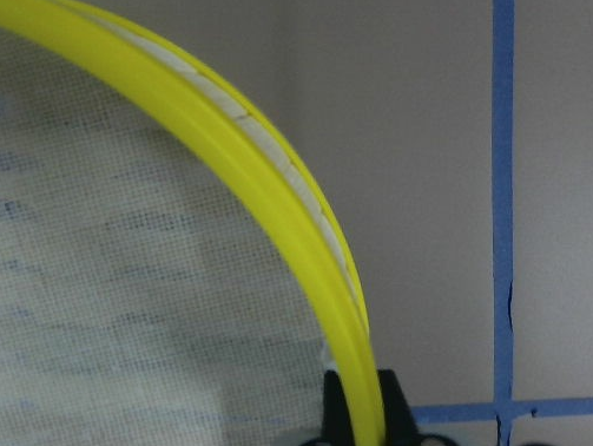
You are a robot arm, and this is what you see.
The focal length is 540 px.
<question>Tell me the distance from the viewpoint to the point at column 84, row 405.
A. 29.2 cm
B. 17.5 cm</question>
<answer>B</answer>
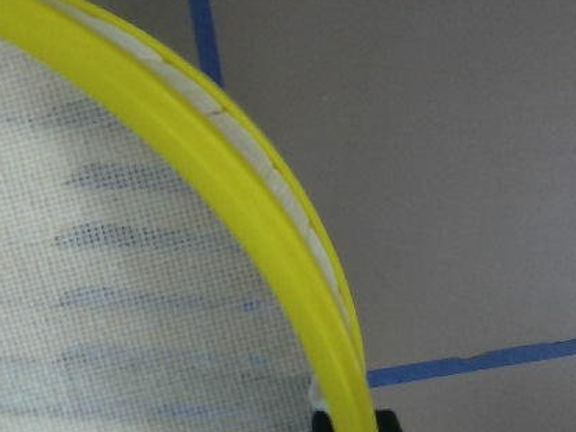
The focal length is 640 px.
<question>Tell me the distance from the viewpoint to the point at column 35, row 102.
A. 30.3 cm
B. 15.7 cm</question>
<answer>B</answer>
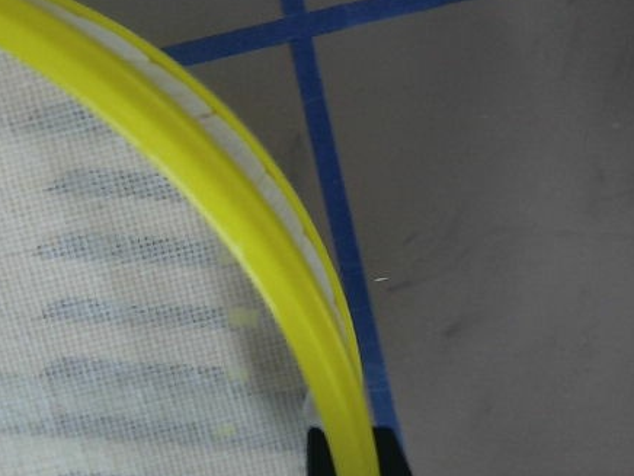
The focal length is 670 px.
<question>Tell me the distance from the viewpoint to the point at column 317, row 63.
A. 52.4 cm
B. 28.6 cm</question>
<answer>B</answer>
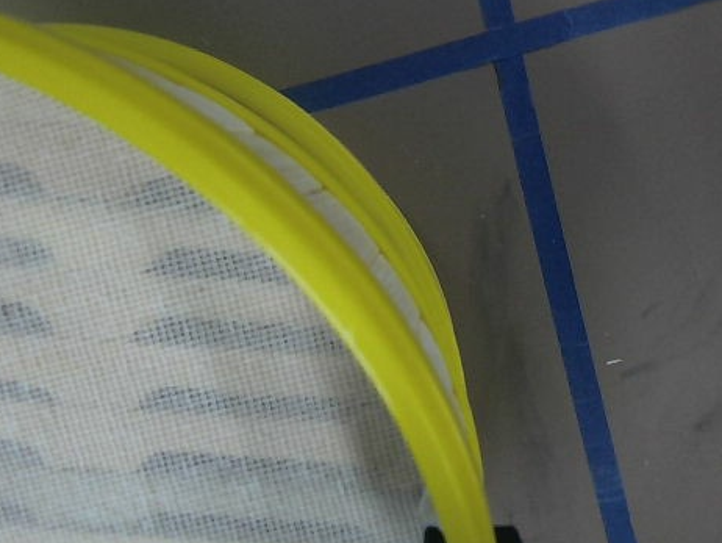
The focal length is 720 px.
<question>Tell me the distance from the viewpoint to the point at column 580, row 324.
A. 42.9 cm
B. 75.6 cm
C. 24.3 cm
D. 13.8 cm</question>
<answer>C</answer>
